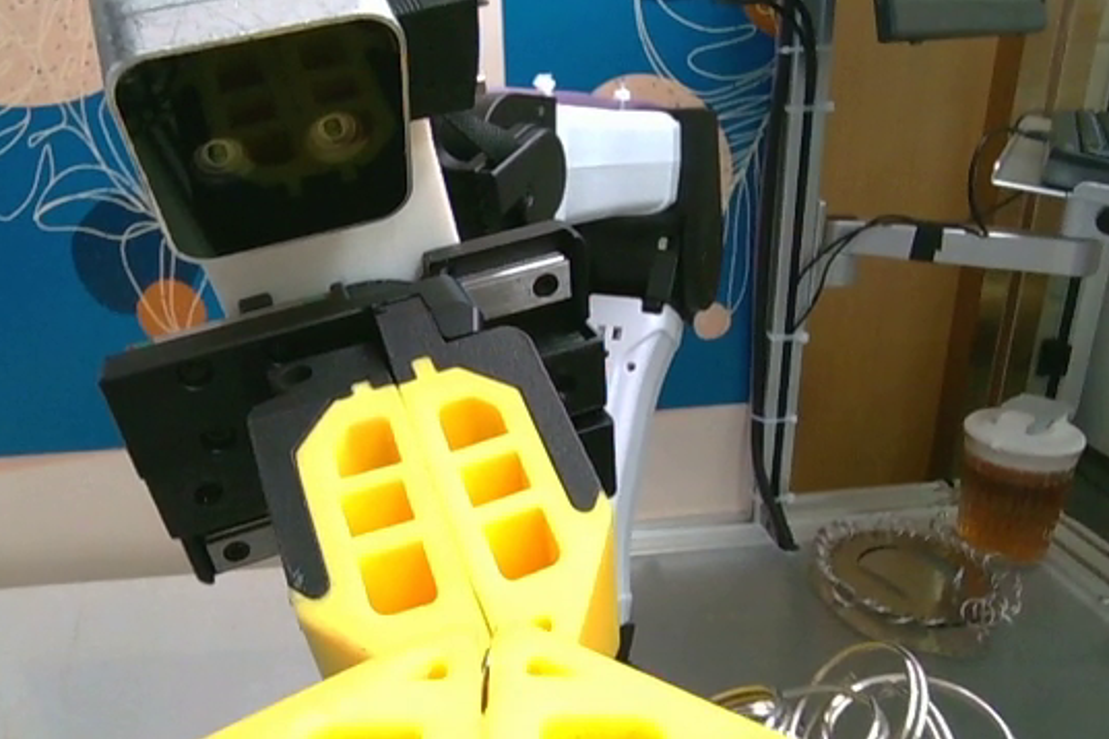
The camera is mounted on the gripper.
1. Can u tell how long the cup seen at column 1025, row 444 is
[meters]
0.146 meters
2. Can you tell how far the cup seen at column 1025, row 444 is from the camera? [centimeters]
69.1 centimeters
